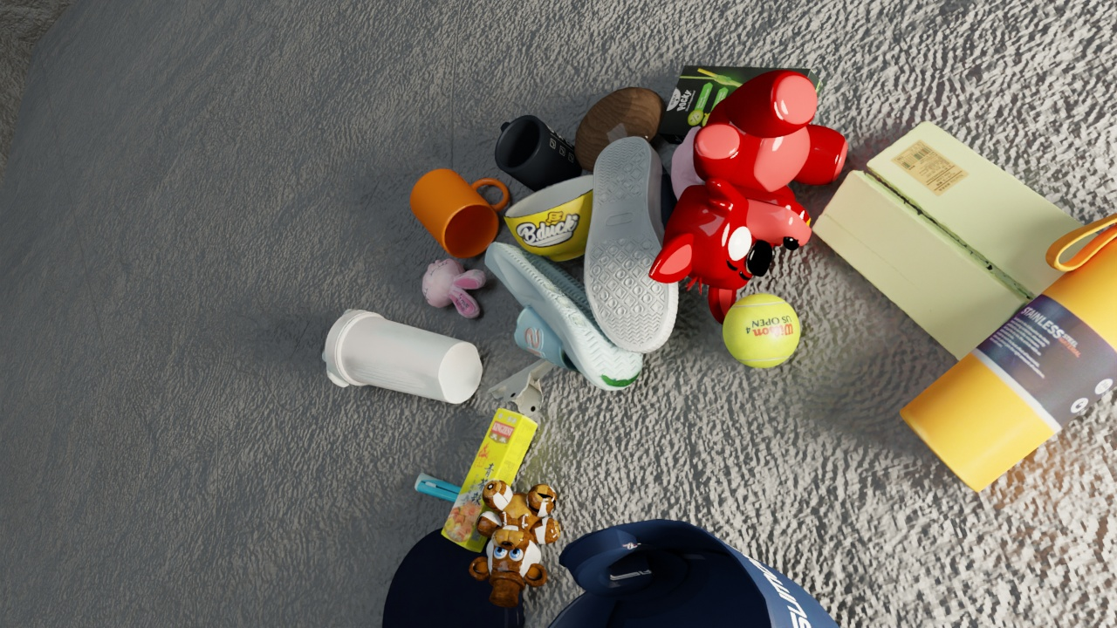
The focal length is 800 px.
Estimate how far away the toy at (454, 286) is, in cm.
98.6
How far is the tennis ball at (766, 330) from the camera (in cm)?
69.8
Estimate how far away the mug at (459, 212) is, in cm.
100.2
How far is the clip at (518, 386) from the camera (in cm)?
87.9
